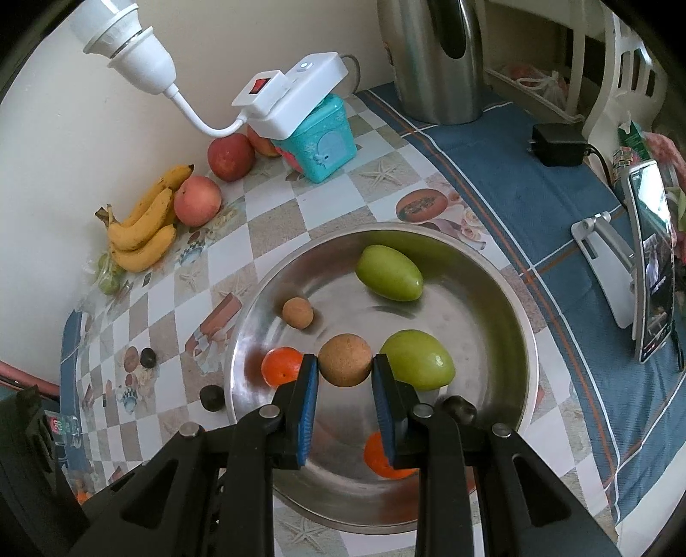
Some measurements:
hey which is further back, the spot at <471, 199> or the spot at <236, 214>
Answer: spot at <236, 214>
What's the range from the camera to the spot at <384, 306>? In centimetres, please. Just the number.
Answer: 21.5
Which of the two, the spot at <496, 477> or the spot at <229, 154>, is further from the camera?
Answer: spot at <229, 154>
Judging by depth only, is the spot at <138, 252> nearer to the viewer than the spot at <533, 275>?
Answer: no
How much is the distance from the spot at <496, 477> to the spot at <236, 214>? In centimetres, please. Just the number.
Answer: 35.8
